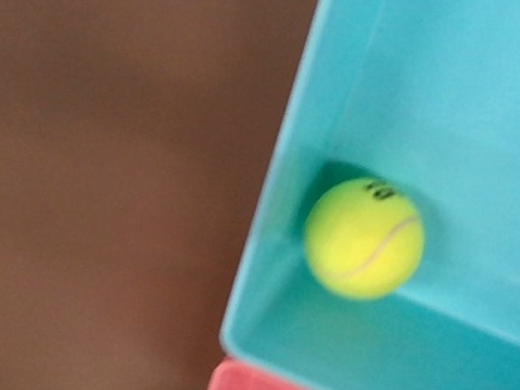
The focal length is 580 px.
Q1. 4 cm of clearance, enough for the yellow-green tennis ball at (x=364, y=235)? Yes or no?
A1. No.

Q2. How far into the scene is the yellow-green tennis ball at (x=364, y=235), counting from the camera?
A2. 29.5 cm, roughly.

